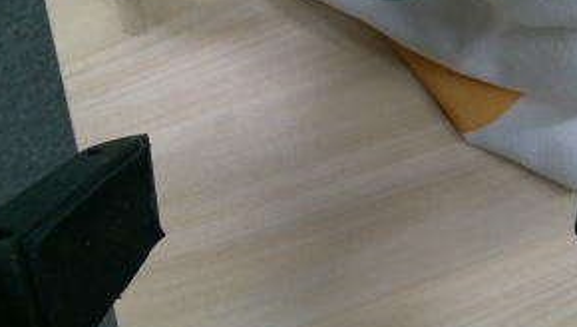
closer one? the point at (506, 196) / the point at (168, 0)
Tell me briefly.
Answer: That would be the point at (506, 196).
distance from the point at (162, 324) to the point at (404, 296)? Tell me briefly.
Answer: approx 0.083 m
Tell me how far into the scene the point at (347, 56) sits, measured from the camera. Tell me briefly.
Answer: Its depth is about 0.163 m.
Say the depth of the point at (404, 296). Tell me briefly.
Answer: Maybe 0.145 m.
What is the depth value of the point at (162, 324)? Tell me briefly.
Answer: Maybe 0.154 m.
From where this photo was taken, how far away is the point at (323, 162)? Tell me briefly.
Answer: It's 0.157 m away.
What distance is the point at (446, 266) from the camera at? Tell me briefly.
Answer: It's roughly 0.145 m from the lens.
